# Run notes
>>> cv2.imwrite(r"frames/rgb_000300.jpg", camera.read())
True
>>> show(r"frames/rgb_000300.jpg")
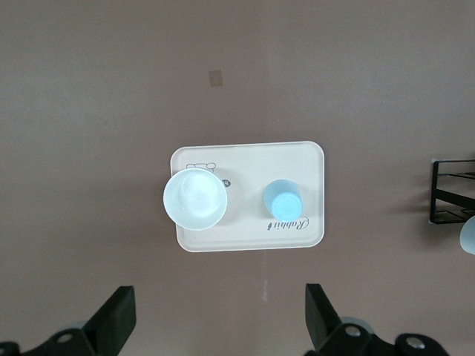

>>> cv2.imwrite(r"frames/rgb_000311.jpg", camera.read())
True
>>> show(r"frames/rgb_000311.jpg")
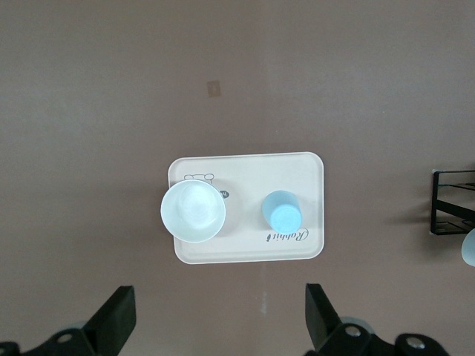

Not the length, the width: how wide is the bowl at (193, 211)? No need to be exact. 119 mm
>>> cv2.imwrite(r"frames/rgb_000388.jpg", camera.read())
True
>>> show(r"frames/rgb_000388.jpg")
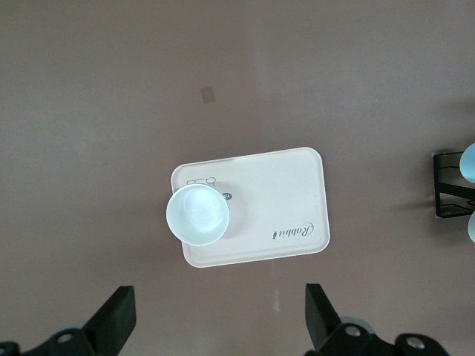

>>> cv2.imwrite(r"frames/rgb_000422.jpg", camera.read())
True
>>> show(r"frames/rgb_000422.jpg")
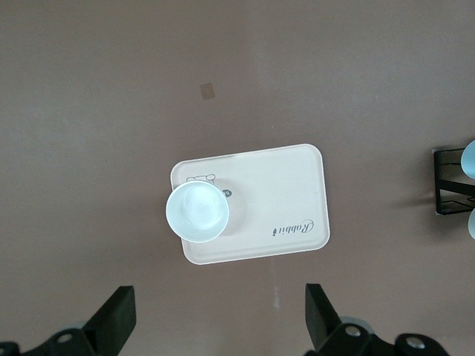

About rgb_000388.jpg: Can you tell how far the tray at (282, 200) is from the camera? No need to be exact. 588 mm
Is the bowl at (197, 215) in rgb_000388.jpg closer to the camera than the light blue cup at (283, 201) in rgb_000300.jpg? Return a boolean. false
